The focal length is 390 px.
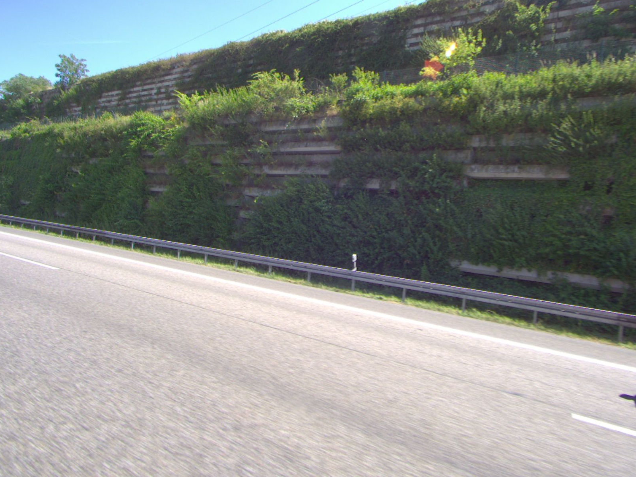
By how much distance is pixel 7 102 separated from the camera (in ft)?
193

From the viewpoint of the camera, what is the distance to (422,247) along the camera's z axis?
15.9 meters

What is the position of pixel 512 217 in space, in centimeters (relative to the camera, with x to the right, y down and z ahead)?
(721, -76, 1435)

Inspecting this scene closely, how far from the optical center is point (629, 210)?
1258 cm

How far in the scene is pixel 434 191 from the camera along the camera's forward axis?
15984mm

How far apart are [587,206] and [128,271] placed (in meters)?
15.3

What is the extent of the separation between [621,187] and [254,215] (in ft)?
50.4

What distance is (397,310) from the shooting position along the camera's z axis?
1087 centimetres

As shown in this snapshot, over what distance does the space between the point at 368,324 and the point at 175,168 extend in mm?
20827

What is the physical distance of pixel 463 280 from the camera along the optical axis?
48.4ft

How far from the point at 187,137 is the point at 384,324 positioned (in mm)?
22112

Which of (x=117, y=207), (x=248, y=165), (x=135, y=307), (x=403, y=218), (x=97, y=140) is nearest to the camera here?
(x=135, y=307)

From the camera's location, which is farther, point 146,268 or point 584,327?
point 146,268

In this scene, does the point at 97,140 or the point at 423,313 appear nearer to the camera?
the point at 423,313

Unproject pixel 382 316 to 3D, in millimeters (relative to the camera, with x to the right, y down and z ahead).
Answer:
(1585, 1850, 9557)

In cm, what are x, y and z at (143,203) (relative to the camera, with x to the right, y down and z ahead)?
(-1169, -225, 2674)

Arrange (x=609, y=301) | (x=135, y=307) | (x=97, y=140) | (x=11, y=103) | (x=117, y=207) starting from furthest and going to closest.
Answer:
1. (x=11, y=103)
2. (x=97, y=140)
3. (x=117, y=207)
4. (x=609, y=301)
5. (x=135, y=307)

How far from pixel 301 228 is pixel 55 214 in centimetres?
2549

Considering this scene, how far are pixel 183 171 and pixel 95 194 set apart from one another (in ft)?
29.1

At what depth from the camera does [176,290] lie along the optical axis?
9824 millimetres

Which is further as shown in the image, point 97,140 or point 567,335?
point 97,140

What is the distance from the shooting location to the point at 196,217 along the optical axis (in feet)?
73.6

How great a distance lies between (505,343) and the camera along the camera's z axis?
7.97m
